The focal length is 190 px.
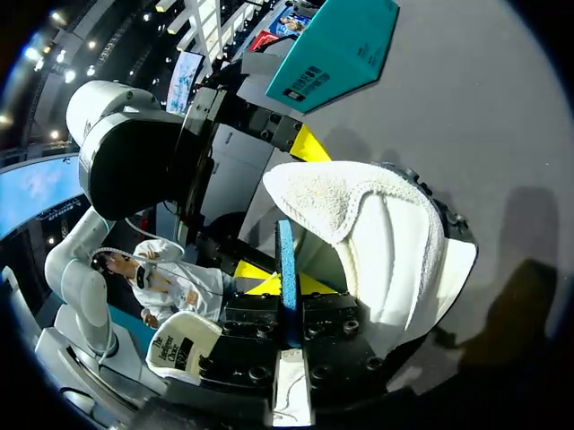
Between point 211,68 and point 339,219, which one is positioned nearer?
point 339,219

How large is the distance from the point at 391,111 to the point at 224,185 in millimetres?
2415

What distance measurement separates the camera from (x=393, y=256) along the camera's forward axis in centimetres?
6.8

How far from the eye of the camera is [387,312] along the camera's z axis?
64 mm

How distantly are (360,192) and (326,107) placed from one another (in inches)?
16.07

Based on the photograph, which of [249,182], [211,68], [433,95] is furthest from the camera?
[211,68]

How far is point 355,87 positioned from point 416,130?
7.90 inches

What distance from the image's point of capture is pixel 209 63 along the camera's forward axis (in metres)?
4.075

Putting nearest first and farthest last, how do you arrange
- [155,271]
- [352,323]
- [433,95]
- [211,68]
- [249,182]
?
[352,323] → [433,95] → [155,271] → [249,182] → [211,68]

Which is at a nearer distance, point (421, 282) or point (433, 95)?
point (421, 282)

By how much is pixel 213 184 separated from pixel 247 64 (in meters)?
1.961

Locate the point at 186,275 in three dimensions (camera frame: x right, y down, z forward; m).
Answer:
(-0.675, 0.448, 1.043)

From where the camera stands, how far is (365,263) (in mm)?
71

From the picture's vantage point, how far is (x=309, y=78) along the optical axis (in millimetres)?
327

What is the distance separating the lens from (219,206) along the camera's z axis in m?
2.419

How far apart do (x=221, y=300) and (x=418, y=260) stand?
4.136ft

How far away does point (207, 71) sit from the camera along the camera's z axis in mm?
4121

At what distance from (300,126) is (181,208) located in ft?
0.377

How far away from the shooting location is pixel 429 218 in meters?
0.067

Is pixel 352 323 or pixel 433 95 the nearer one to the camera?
pixel 352 323

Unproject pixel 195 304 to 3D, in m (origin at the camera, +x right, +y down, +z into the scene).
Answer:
(-0.617, 0.628, 0.992)

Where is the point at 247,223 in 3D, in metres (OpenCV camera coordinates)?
(-0.177, 0.070, 0.764)

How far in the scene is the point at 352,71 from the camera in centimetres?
24.7
